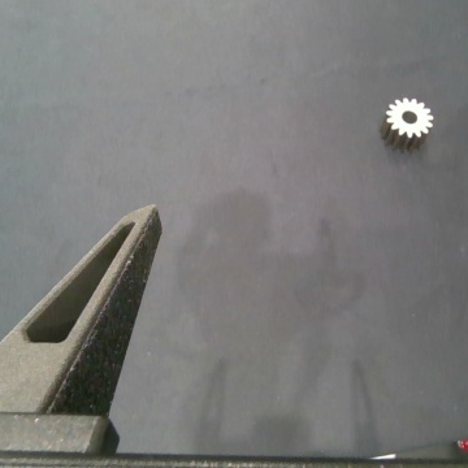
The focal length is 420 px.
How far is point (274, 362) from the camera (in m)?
0.33
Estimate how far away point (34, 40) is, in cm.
43.5
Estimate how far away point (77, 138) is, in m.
0.39
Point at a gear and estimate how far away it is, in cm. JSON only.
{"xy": [407, 122], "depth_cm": 39.7}
